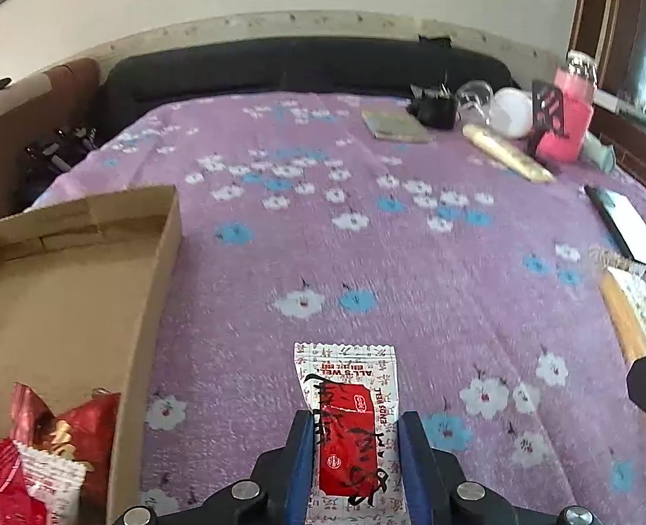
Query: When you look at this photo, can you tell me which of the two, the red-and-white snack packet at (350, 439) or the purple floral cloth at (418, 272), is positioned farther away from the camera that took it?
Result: Ranking the red-and-white snack packet at (350, 439) and the purple floral cloth at (418, 272) by depth, the farther comes out as the purple floral cloth.
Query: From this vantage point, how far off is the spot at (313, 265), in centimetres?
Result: Along the camera's viewing axis, the spot at (313, 265) is 23 cm out.
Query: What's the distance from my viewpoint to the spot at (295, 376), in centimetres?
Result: The spot at (295, 376) has a depth from the camera of 17 cm.
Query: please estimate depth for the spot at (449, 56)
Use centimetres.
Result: The spot at (449, 56) has a depth from the camera of 134 cm.
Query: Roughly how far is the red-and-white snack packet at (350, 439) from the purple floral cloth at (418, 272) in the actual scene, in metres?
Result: The actual distance between the red-and-white snack packet at (350, 439) and the purple floral cloth at (418, 272) is close to 0.14 m.
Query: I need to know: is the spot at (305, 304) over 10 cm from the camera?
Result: yep
